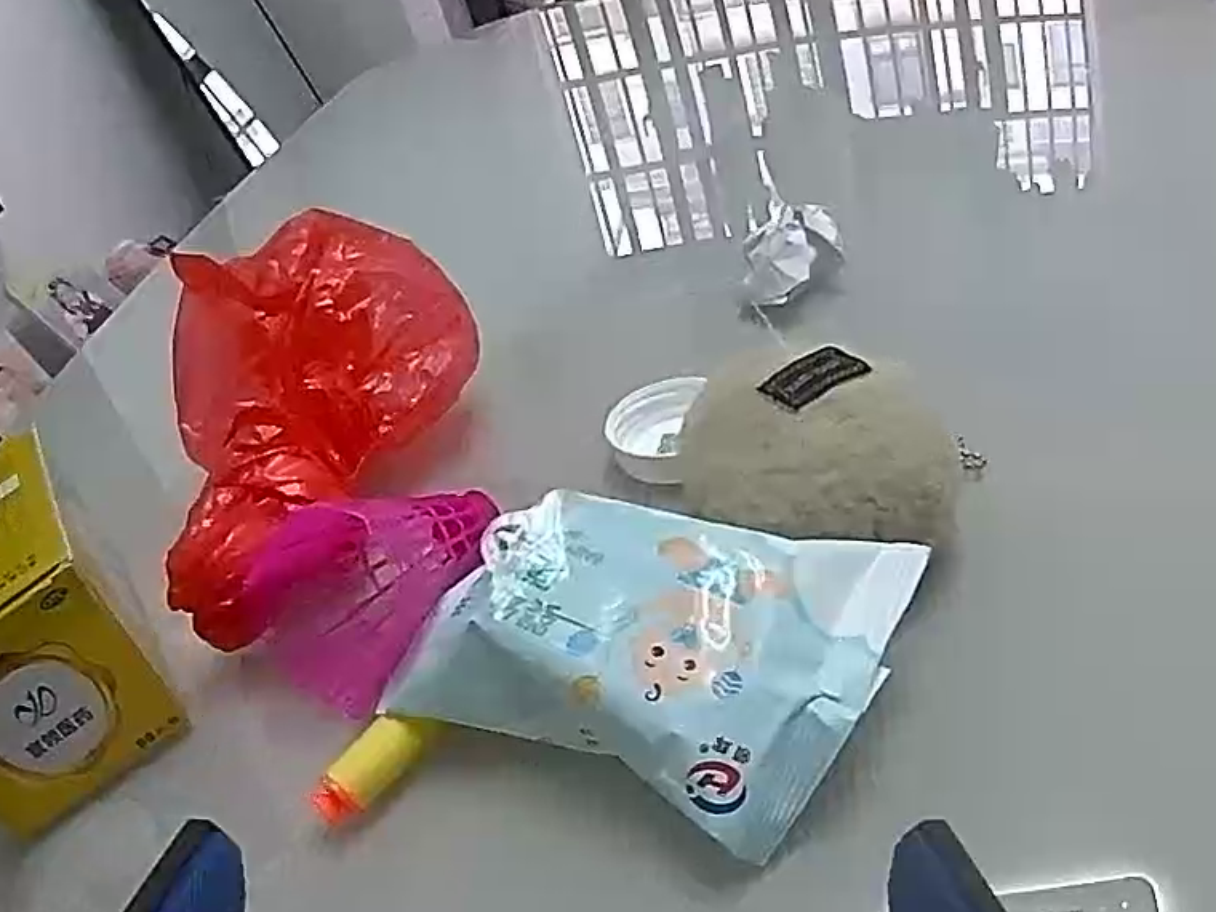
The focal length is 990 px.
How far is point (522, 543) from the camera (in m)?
0.206
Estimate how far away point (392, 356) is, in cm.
29.4
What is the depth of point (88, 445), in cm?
43.0
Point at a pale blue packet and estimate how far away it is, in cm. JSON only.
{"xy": [674, 668], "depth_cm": 18.5}
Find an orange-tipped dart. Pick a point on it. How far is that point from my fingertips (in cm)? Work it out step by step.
Where the fingertips would meet: pixel (570, 876), depth ≈ 12.9 cm
Orange-tipped dart: pixel (373, 767), depth ≈ 21.7 cm
Forward = object depth - fingertip depth = 21.7 - 12.9 = 8.8 cm
Right of the fingertips ≈ -4.4 cm
Down from the fingertips ≈ 0.0 cm
Total distance = sqrt(forward^2 + right^2 + down^2) = sqrt(8.8^2 + (-4.4)^2 + 0.0^2) = 9.8 cm
